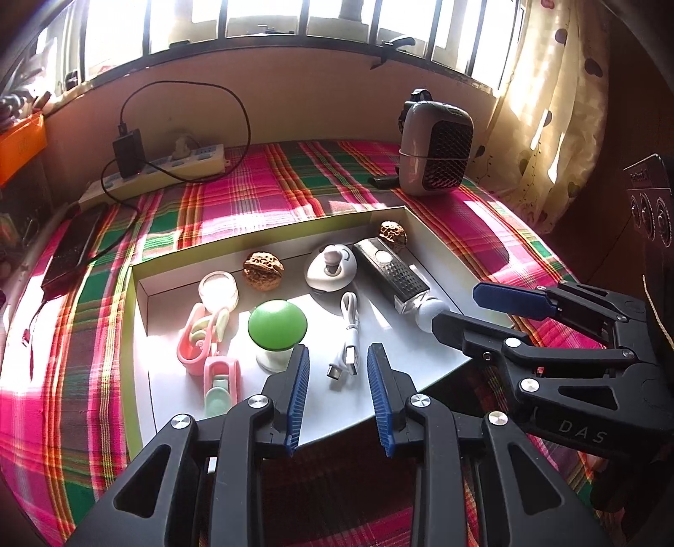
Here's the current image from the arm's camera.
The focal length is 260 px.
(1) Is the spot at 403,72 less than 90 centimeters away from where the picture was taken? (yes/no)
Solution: yes
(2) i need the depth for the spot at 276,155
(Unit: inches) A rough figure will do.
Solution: about 15 inches
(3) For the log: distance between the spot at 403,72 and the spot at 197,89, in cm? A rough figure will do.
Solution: about 40 centimeters
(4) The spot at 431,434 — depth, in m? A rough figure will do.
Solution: about 0.06 meters
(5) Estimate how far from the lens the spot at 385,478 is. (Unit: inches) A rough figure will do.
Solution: about 4 inches
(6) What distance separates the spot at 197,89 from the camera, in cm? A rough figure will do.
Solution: about 30 centimeters
